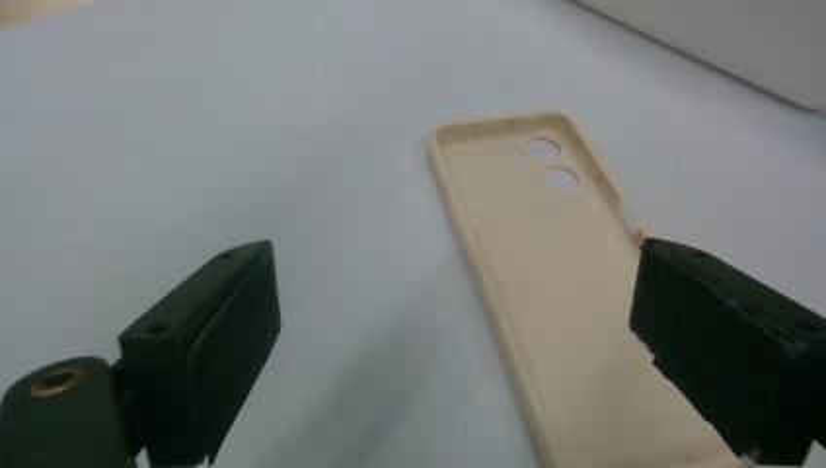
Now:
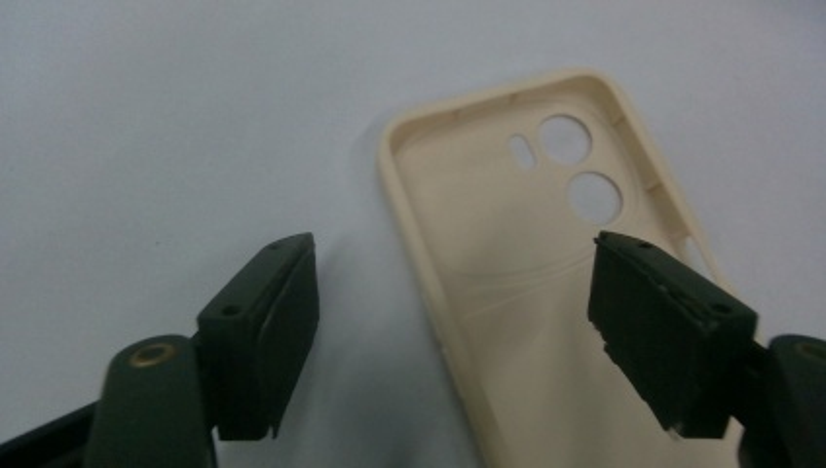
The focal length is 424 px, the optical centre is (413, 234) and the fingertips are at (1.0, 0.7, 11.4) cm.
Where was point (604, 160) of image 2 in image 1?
[568, 162]
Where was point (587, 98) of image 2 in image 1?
[557, 129]
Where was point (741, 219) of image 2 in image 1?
[659, 198]
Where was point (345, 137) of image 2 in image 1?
[411, 136]
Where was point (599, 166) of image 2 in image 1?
[564, 164]
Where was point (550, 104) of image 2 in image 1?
[534, 131]
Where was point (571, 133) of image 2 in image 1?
[547, 147]
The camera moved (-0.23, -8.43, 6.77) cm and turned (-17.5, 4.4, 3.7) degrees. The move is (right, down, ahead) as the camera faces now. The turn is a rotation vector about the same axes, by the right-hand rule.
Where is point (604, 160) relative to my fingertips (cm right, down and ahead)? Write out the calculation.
In image 1: (568, 162)
Lens distortion: small
With the camera's turn undone = (568, 162) rotated by (17.5, -4.4, -3.7) degrees = (537, 10)
Shift in y = 10 − 160 = -150 px
Pixels from centre = 10 − 234 = -224 px
Depth = (focal length × move down − pixels from centre × move ahead) / shift = (424 × (-8.43) − (-224) × 6.77) / (-150) = (-3574.32 − (-1516.48)) / (-150) = -2057.84 / (-150) = 13.7 cm
Right of the camera = (x − centre x) × depth / focal length = (604 − 413) × 13.7 / 424 = 6.2 cm
Down from the camera = (y − centre y) × depth / focal length = (160 − 234) × 13.7 / 424 = -2.4 cm
From the fingertips = (right, down, depth) − fingertips = (6.2, -2.4, 13.7) − (1.0, 0.7, 11.4) = (5.2, -3.1, 2.3) cm
If I closed now, would that point be between the fingertips? no
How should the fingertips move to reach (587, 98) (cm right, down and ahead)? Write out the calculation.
In image 1: (557, 129)
Lens distortion: small
With the camera's turn undone = (557, 129) rotated by (17.5, -4.4, -3.7) degrees = (526, -30)
Shift in y = -30 − 98 = -128 px
Pixels from centre = -30 − 234 = -264 px
Depth = (focal length × move down − pixels from centre × move ahead) / shift = (424 × (-8.43) − (-264) × 6.77) / (-128) = (-3574.32 − (-1787.28)) / (-128) = -1787.04 / (-128) = 14.0 cm
Right of the camera = (x − centre x) × depth / focal length = (587 − 413) × 14.0 / 424 = 5.7 cm
Down from the camera = (y − centre y) × depth / focal length = (98 − 234) × 14.0 / 424 = -4.5 cm
From the fingertips = (right, down, depth) − fingertips = (5.7, -4.5, 14.0) − (1.0, 0.7, 11.4) = (4.7, -5.2, 2.6) cm
If I closed now, would that point be between the fingertips? no
